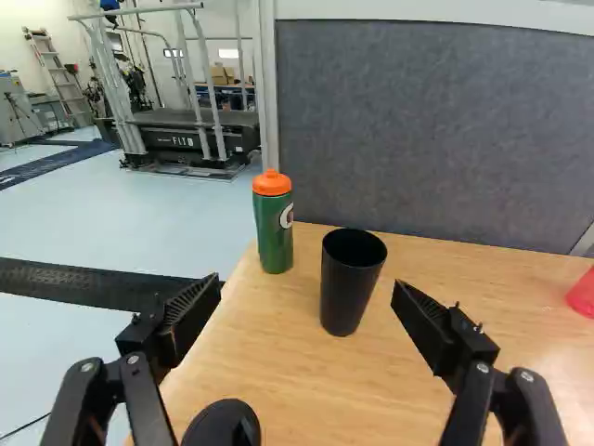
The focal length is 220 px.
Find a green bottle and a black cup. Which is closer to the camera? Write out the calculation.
Green bottle: at (275, 228), depth ≈ 41.5 cm
Black cup: at (348, 289), depth ≈ 29.7 cm
Depths: 29.7 < 41.5
Answer: black cup
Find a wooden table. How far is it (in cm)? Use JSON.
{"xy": [445, 289], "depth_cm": 46.3}
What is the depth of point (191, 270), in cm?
146.3
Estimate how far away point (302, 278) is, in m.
0.48
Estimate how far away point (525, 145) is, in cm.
47.3
